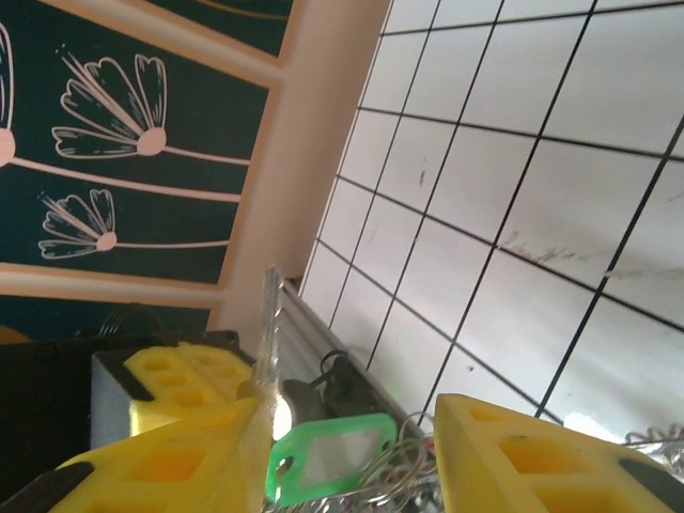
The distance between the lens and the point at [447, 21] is 47.0 centimetres.
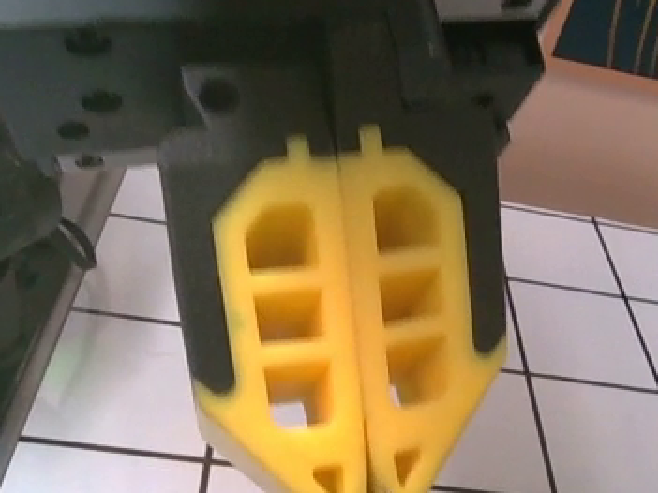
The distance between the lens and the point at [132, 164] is 15.2 centimetres.
